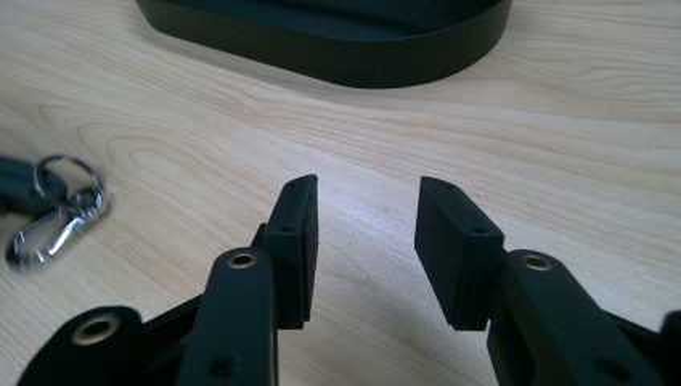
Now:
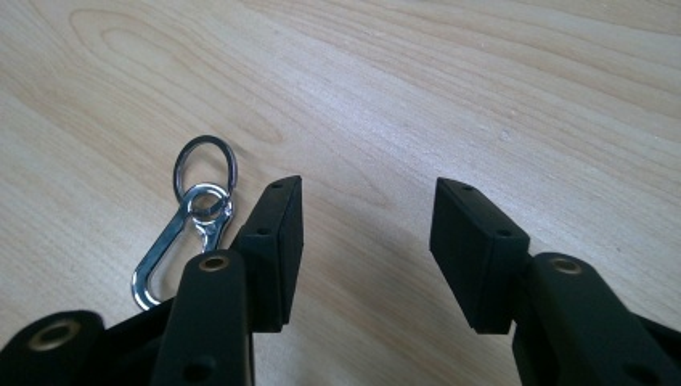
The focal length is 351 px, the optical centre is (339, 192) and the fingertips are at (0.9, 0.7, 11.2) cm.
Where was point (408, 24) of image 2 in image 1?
[382, 128]
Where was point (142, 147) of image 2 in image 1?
[151, 243]
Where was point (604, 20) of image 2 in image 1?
[549, 112]
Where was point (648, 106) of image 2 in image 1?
[602, 179]
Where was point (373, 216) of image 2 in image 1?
[358, 294]
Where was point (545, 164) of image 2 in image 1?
[517, 236]
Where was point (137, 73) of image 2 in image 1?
[154, 182]
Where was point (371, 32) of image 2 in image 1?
[351, 137]
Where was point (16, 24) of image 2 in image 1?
[64, 152]
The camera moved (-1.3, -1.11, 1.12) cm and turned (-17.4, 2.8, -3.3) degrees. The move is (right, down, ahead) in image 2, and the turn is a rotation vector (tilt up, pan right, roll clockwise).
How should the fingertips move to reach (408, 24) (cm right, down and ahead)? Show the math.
Match in image 1: (382, 128)
Lens distortion: small
Corrected for the turn = (382, 128) rotated by (17.4, -2.8, 3.3) degrees = (376, 11)
Parallax in x = 376 - 408 = -32 px
Pixels from centre = 376 - 339 = 37 px
Depth = (focal length * move right - pixels from centre * move ahead) / parallax = (351 * (-1.3) - 37 * 1.12) / (-32) = (-456.3 - 41.44) / (-32) = -497.74 / (-32) = 15.6 cm
Right of the camera = (x - centre x) * depth / focal length = (408 - 339) * 15.6 / 351 = 3.1 cm
Down from the camera = (y - centre y) * depth / focal length = (24 - 192) * 15.6 / 351 = -7.5 cm
Offset = (right, down, depth) - fingertips = (3.1, -7.5, 15.6) - (0.9, 0.7, 11.2) = (2.2, -8.2, 4.4) cm
Is that point where the fingertips would close? no
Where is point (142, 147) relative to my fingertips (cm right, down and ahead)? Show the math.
Match in image 1: (151, 243)
Lens distortion: small
Corrected for the turn = (151, 243) rotated by (17.4, -2.8, 3.3) degrees = (127, 124)
Parallax in y = 124 - 147 = -23 px
Pixels from centre = 124 - 192 = -68 px
Depth = (focal length * move down - pixels from centre * move ahead) / parallax = (351 * (-1.11) - (-68) * 1.12) / (-23) = (-389.61 - (-76.16)) / (-23) = -313.45 / (-23) = 13.6 cm
Right of the camera = (x - centre x) * depth / focal length = (142 - 339) * 13.6 / 351 = -7.6 cm
Down from the camera = (y - centre y) * depth / focal length = (147 - 192) * 13.6 / 351 = -1.7 cm
Offset = (right, down, depth) - fingertips = (-7.6, -1.7, 13.6) - (0.9, 0.7, 11.2) = (-8.5, -2.4, 2.4) cm
Is that point where the fingertips would close? no
